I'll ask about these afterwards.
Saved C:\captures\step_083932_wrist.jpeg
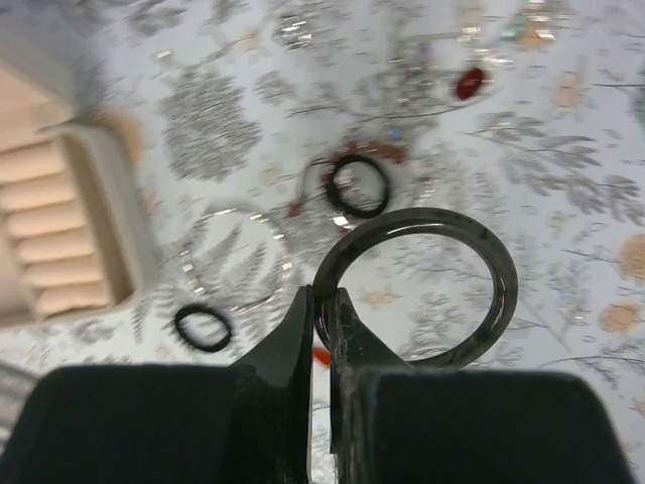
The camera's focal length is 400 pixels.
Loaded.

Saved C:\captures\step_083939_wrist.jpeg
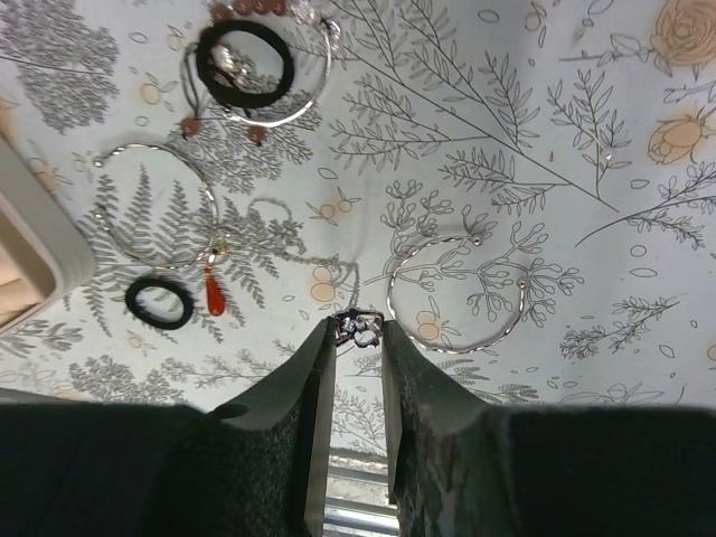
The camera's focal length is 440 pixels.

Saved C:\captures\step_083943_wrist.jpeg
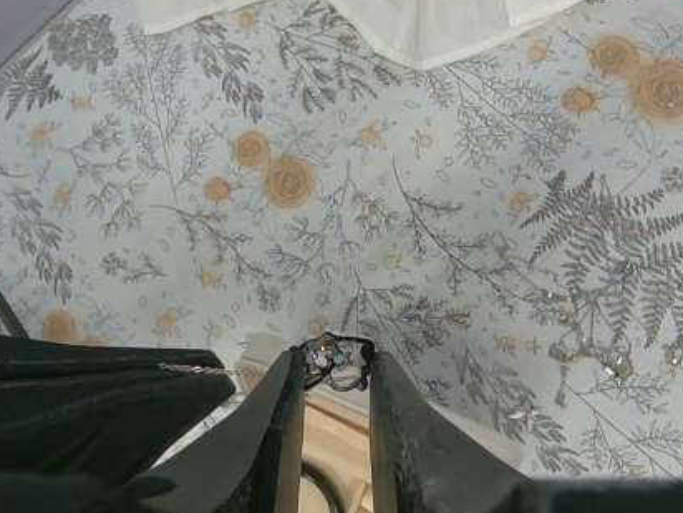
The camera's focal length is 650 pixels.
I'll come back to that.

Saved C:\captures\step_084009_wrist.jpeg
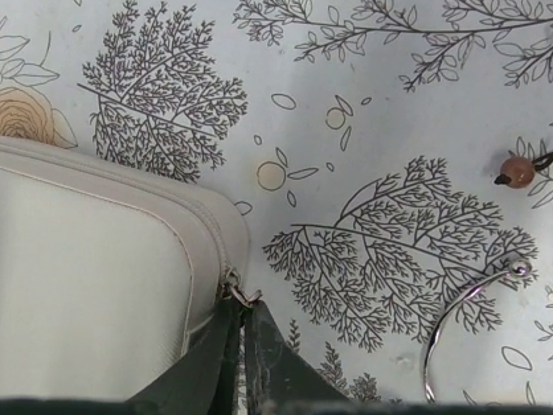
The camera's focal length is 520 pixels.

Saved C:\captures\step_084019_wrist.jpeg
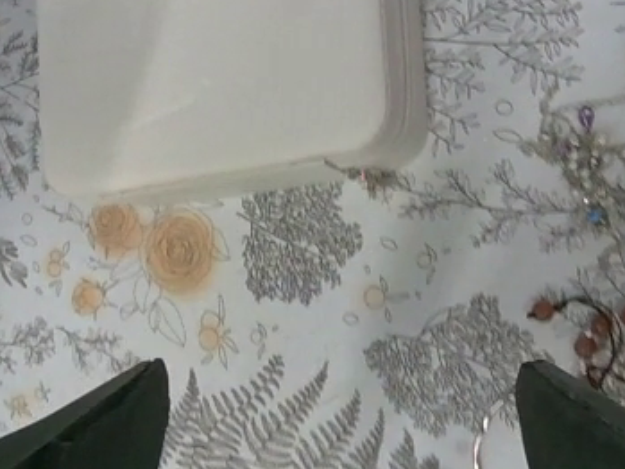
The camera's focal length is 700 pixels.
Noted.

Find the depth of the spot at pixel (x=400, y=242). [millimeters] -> 286 millimeters
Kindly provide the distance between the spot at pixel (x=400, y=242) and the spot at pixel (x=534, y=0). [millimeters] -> 107 millimeters
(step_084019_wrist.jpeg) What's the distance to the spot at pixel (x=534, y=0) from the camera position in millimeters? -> 273 millimeters
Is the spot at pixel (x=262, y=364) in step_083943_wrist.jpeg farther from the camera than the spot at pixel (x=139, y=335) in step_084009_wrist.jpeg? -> Yes
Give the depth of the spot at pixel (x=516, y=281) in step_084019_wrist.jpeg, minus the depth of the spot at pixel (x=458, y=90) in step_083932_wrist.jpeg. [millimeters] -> 58 millimeters
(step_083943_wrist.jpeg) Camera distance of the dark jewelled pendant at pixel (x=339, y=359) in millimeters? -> 144 millimeters
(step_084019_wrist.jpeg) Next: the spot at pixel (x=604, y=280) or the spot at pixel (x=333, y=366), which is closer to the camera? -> The spot at pixel (x=604, y=280)
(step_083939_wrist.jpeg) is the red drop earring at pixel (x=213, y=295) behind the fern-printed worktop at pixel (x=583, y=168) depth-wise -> Yes
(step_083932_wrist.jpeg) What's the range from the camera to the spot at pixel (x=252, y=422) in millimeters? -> 34 millimeters
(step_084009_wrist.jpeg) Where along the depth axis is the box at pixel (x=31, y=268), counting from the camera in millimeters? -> 128 millimeters
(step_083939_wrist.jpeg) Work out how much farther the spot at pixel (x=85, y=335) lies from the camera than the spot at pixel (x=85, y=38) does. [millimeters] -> 73 millimeters
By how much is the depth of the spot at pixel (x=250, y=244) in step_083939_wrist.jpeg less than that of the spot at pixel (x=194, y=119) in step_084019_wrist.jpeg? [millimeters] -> 52 millimeters
